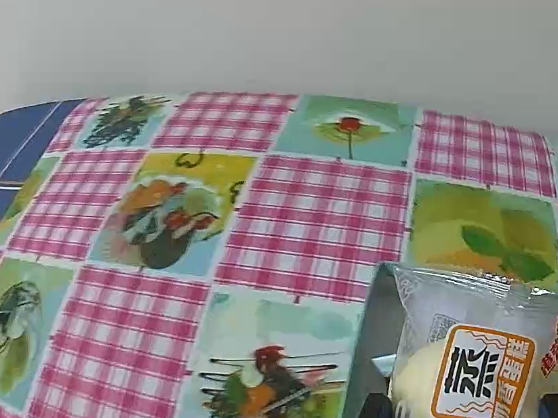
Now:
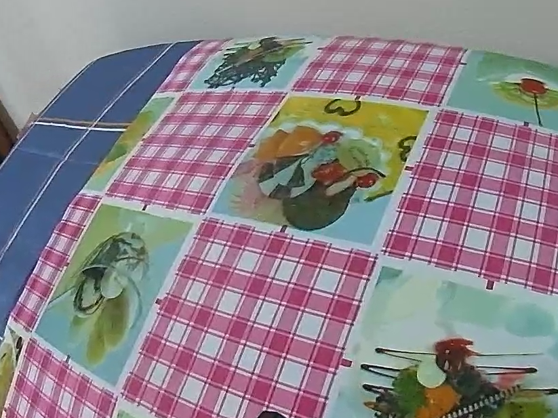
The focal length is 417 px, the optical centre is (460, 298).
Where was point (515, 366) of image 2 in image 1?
[319, 364]
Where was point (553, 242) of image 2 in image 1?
[351, 259]
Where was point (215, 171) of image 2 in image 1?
[90, 223]
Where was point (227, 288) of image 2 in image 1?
[101, 321]
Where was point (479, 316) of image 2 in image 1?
[290, 326]
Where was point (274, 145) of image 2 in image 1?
[135, 198]
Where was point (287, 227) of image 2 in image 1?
[143, 267]
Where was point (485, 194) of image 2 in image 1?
[296, 225]
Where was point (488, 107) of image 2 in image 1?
[307, 147]
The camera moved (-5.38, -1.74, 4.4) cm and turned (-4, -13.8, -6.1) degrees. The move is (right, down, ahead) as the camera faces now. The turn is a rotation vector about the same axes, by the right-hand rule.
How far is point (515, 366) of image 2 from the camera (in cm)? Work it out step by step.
In image 1: (319, 364)
Lens distortion: too large to triangulate
Depth ≈ 19.9 cm
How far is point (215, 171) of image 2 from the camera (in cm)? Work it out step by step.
In image 1: (90, 223)
Lens distortion: too large to triangulate
Depth ≈ 24.0 cm
